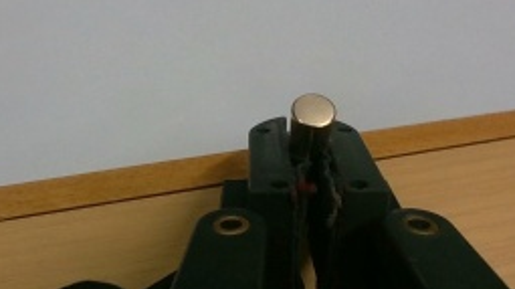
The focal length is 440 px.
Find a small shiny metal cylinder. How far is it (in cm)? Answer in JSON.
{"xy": [312, 116], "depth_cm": 8.3}
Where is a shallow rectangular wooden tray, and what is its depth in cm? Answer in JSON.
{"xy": [477, 193], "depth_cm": 13.0}
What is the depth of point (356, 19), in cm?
21.1
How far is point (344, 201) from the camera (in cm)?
7.4
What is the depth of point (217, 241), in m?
0.065
